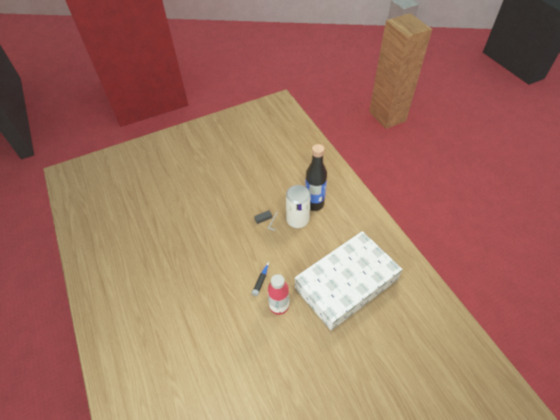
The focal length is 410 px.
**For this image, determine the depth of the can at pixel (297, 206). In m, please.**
around 1.113 meters

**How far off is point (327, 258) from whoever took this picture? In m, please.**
around 1.072 meters

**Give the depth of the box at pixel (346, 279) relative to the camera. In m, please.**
around 1.034 meters

